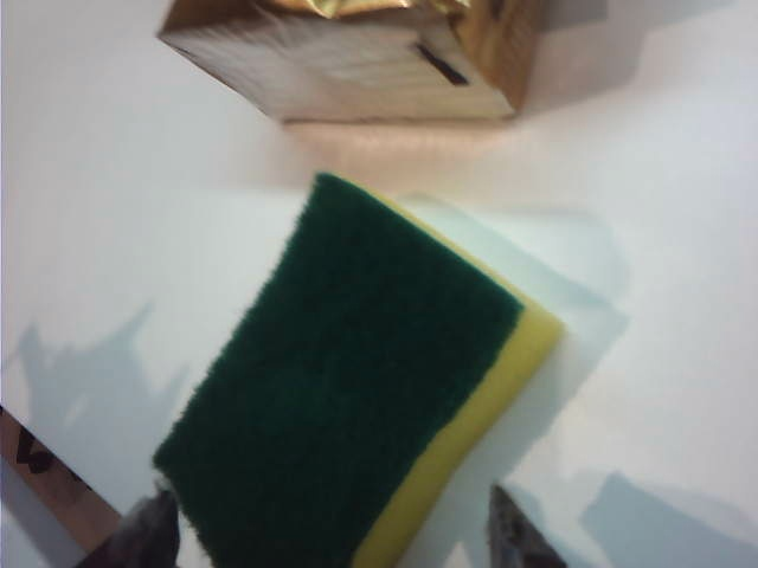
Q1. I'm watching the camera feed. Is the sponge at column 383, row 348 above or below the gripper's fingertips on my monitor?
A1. Above.

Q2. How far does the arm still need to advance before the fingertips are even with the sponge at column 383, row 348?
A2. 0.035 m.

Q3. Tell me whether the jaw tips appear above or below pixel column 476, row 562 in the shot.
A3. Above.

